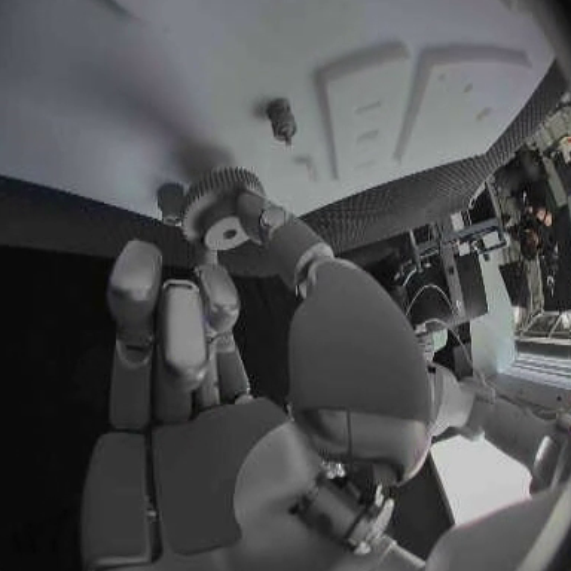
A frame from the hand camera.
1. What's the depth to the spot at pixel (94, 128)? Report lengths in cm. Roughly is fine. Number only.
6
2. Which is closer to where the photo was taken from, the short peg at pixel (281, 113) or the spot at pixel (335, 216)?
short peg at pixel (281, 113)
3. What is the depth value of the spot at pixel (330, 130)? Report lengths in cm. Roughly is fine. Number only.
12
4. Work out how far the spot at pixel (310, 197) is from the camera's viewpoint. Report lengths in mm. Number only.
217
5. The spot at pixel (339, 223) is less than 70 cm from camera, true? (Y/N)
Y
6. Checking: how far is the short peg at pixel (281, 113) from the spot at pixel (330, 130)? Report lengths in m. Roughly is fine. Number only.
0.04
